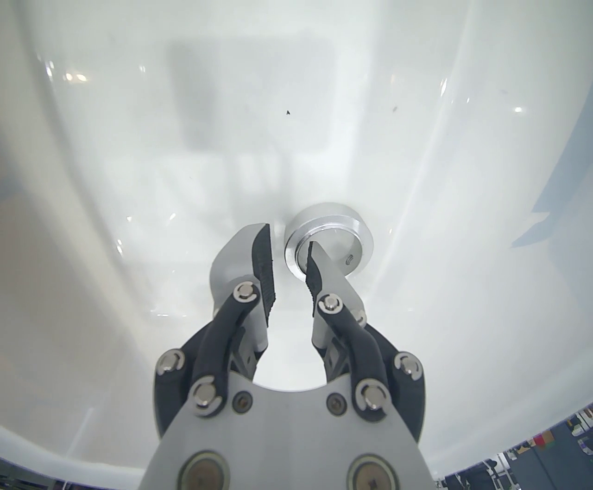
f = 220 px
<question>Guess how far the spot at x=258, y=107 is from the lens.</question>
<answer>Approximately 0.093 metres.</answer>
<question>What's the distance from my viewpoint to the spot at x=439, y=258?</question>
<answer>Approximately 0.146 metres.</answer>
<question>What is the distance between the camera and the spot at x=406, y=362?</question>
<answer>Approximately 0.073 metres.</answer>
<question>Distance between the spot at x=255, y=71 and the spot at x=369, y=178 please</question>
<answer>Approximately 0.070 metres.</answer>
